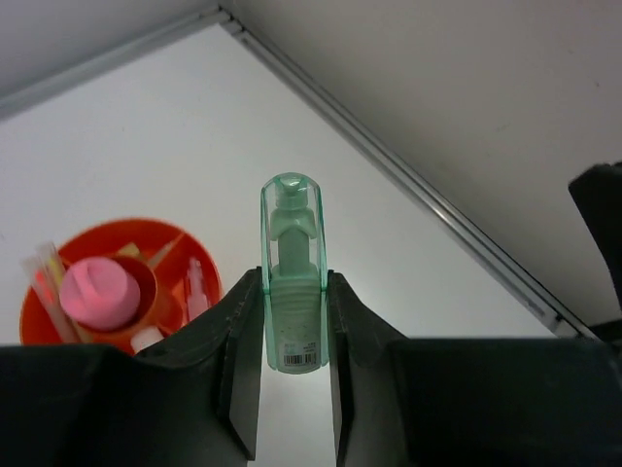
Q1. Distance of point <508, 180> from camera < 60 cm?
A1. yep

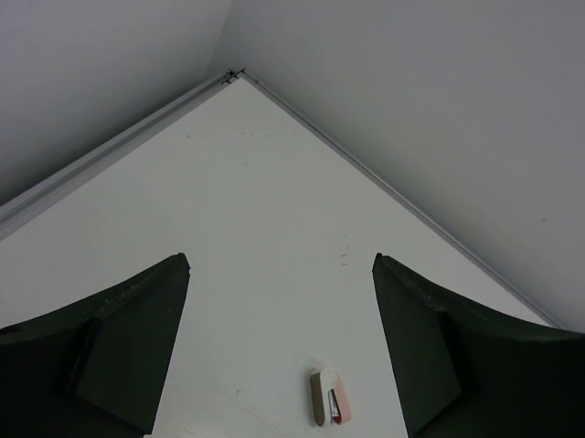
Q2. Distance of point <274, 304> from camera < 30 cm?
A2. nope

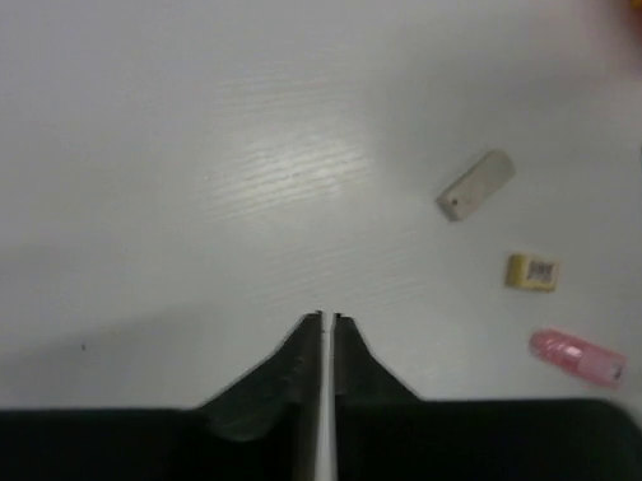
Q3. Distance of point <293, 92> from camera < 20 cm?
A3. nope

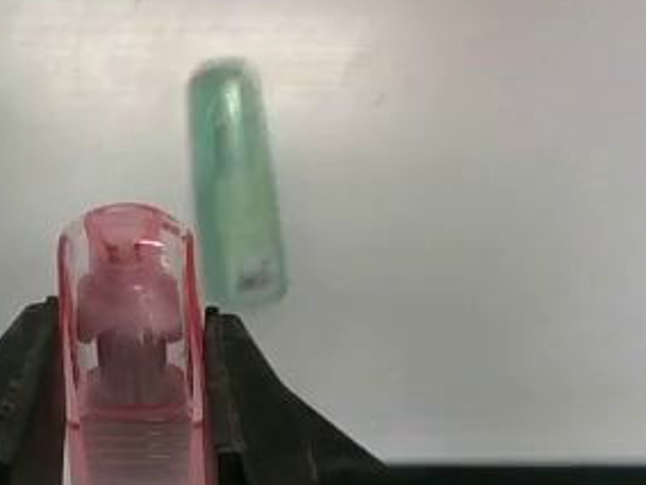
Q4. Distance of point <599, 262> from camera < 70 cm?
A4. yep

